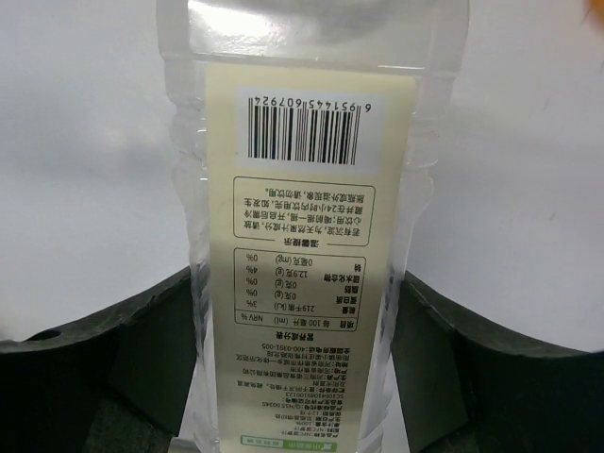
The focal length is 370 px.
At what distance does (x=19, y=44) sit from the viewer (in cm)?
27.8

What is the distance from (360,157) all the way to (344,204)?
0.013 meters

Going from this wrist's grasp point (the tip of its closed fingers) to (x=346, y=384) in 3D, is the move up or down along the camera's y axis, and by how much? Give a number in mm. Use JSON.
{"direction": "down", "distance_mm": 34}

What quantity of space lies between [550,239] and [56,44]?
41.4cm

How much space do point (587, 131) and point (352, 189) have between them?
27.9cm

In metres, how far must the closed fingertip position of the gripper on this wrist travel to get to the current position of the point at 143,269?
0.206

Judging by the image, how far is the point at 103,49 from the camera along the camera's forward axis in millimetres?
277

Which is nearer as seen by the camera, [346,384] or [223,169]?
[223,169]

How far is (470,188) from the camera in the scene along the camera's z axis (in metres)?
0.290

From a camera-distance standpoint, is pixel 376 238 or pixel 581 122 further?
pixel 581 122

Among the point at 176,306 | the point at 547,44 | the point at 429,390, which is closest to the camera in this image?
the point at 429,390

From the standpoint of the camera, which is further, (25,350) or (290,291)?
(290,291)

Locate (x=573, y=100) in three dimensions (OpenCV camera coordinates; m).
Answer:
(0.199, -0.093, 0.277)

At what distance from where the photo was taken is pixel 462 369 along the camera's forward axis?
71 mm

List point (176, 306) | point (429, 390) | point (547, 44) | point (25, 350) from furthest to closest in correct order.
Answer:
point (547, 44)
point (176, 306)
point (429, 390)
point (25, 350)

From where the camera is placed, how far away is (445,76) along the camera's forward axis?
0.276 metres

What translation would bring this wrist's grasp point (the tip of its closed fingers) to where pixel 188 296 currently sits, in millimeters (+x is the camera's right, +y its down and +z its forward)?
(-34, 5, -27)

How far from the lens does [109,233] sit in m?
0.302

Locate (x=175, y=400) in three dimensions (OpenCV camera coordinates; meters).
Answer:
(-0.041, 0.054, 0.111)

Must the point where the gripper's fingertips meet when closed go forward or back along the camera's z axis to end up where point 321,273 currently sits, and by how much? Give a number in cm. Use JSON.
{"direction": "back", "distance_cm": 4.3}

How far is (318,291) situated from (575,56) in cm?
29.2

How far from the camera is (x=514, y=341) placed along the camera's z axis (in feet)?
0.242

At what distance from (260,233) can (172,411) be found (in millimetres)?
60

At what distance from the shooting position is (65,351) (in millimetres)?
62

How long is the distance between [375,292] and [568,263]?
27.0 cm

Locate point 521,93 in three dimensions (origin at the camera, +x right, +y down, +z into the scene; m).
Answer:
(0.160, -0.098, 0.277)

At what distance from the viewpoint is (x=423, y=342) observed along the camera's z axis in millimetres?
96
